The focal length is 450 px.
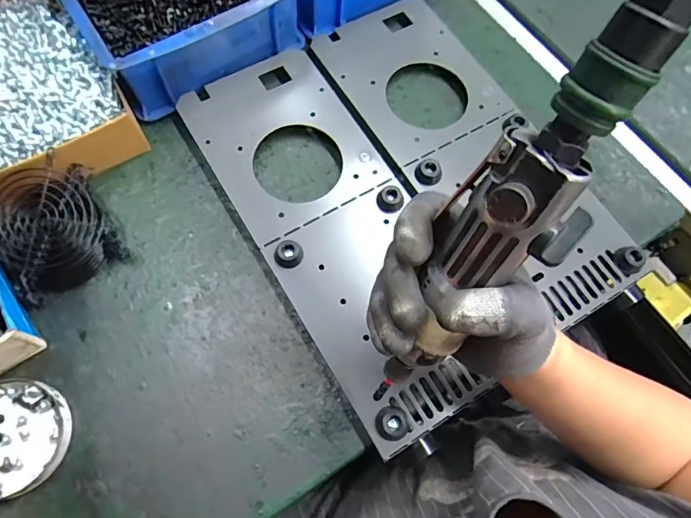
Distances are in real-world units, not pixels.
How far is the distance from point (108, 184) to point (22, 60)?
135mm

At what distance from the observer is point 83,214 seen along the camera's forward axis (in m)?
0.398

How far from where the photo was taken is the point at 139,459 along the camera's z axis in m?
0.354

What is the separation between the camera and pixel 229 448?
0.362 m

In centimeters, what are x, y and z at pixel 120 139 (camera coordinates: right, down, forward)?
(-20.8, -11.1, 41.4)

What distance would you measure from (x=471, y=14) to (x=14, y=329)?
56.8 centimetres

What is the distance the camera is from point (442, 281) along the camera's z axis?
231 millimetres

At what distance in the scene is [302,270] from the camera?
0.401 metres

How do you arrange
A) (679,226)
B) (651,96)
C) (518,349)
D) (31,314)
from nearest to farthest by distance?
(518,349)
(31,314)
(679,226)
(651,96)

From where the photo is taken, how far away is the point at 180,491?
35.0cm

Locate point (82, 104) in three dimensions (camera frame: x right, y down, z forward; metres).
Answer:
(-0.235, -0.138, 0.400)

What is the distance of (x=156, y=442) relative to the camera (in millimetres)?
360

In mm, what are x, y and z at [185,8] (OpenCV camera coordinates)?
(-171, -266, 478)

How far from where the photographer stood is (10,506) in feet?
1.105

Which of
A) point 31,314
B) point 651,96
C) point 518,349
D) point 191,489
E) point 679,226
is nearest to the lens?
point 518,349

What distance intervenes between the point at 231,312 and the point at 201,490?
0.468 feet

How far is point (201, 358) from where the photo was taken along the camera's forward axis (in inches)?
15.06

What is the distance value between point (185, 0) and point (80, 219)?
264mm

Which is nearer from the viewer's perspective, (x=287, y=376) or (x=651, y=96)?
(x=287, y=376)

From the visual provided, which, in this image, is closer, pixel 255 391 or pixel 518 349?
pixel 518 349

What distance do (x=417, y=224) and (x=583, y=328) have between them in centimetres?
53.7

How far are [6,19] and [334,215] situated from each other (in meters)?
0.374
